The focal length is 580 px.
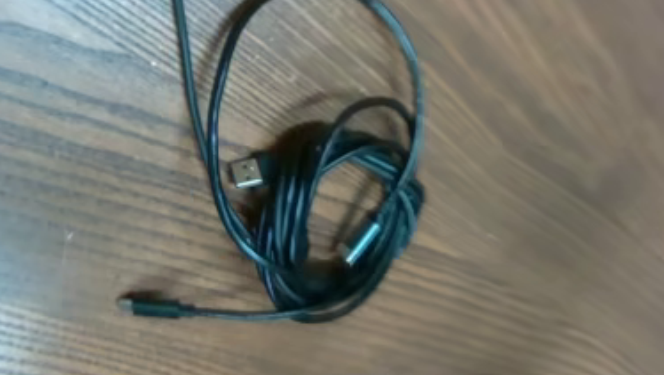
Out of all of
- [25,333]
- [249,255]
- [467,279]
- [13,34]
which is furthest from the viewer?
[467,279]

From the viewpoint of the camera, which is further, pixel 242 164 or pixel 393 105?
pixel 393 105

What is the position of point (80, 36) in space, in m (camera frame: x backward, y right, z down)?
(-0.224, -0.099, -0.059)

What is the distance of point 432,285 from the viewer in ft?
1.271

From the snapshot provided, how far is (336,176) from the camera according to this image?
12.38 inches

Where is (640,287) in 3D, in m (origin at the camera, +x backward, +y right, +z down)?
(-0.548, 0.281, 0.092)

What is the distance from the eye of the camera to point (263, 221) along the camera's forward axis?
0.943ft

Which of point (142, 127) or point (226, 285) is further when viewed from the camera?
point (226, 285)

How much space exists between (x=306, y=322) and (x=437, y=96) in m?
0.149

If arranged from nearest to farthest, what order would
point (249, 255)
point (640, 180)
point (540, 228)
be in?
1. point (249, 255)
2. point (540, 228)
3. point (640, 180)

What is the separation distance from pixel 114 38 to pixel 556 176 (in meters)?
0.315

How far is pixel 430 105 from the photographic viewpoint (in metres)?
0.337

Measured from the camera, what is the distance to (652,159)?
1.587 ft

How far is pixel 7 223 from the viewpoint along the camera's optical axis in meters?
0.227

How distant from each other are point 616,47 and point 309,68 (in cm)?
23.9

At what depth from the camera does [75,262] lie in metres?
0.248

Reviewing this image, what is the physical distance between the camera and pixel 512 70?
0.363 m

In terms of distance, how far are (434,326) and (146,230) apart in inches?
8.83

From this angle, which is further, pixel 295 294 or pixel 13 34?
pixel 295 294

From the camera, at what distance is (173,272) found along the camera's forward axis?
27.7 cm

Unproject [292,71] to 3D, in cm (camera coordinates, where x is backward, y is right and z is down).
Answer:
(-28.1, -2.0, -5.5)

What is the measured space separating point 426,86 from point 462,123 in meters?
0.039

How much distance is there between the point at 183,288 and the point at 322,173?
0.090 m
